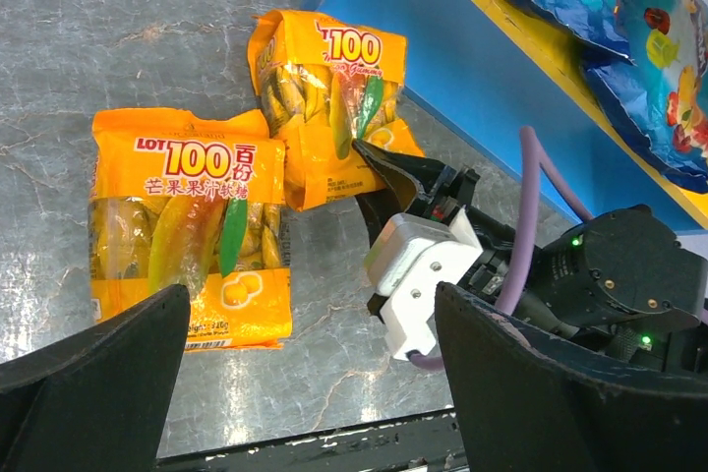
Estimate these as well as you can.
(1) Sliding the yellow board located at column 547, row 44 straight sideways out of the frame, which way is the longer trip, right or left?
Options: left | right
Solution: left
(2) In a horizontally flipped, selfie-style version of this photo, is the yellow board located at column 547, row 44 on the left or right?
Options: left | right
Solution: left
